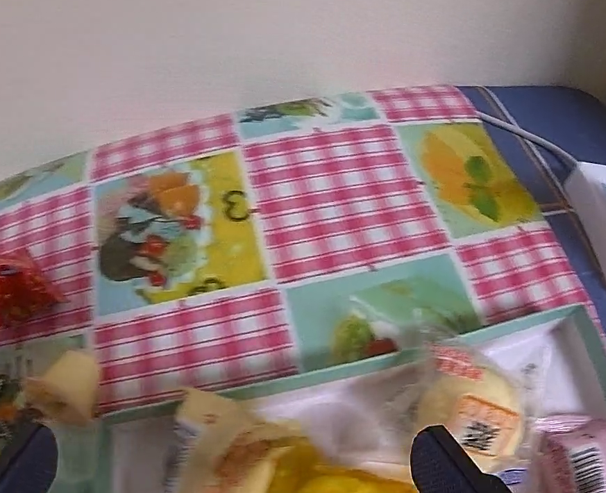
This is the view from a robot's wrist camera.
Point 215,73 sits 327 millimetres from the camera.
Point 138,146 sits 333 millimetres from the camera.
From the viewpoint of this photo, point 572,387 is 220 millimetres away.
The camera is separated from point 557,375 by 225 millimetres.
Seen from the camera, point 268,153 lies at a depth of 325 millimetres.
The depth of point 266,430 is 163 millimetres.
